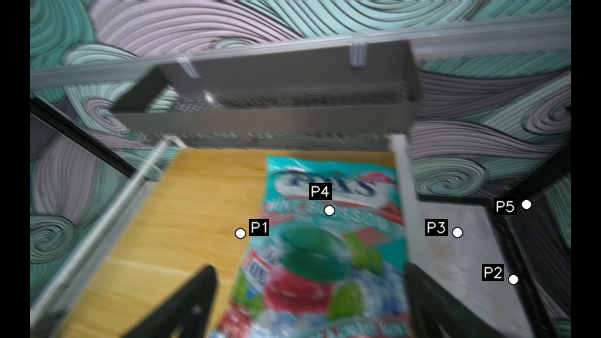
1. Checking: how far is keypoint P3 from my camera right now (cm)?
Along the camera's viewing axis, keypoint P3 is 45.5 cm out.
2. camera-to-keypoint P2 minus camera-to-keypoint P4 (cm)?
Measured from the camera, keypoint P2 sits behind keypoint P4 by 25.0 cm.
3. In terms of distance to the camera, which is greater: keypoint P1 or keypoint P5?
Of the pair keypoint P1 and keypoint P5, the one farther out is keypoint P5.
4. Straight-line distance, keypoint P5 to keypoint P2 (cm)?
The vector from keypoint P5 to keypoint P2 has a length of 16.9 cm.
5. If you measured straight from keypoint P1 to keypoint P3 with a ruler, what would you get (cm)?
The vector from keypoint P1 to keypoint P3 has a length of 51.0 cm.
